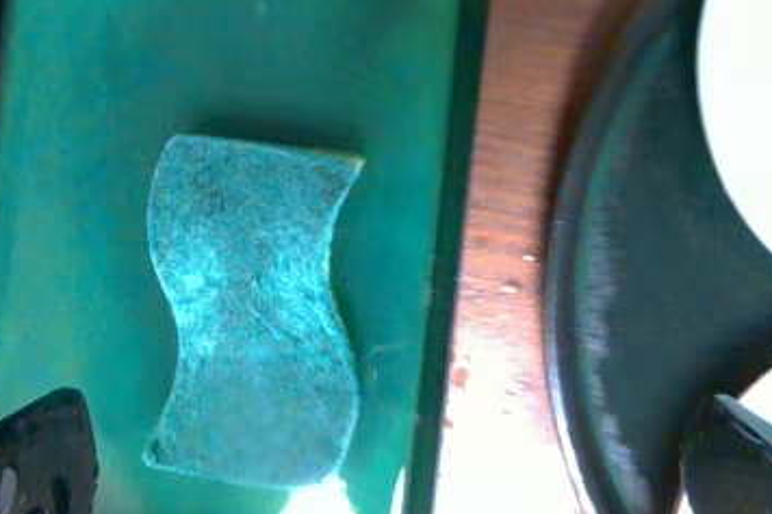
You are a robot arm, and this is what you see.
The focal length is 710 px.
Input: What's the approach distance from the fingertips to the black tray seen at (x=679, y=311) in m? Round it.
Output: Estimated 0.14m.
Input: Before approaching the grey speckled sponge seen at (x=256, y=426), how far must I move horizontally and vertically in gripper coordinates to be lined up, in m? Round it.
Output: You'd move 0.04m left and 0.11m down.
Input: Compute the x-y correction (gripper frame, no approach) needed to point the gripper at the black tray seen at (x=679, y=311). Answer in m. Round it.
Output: Move 0.11m right and 0.09m down.
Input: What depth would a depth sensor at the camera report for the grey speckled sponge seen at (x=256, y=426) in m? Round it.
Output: Somewhere near 0.24m.
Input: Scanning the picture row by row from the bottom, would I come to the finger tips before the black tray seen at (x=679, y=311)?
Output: Yes.
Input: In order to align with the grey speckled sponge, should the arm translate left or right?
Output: Left.
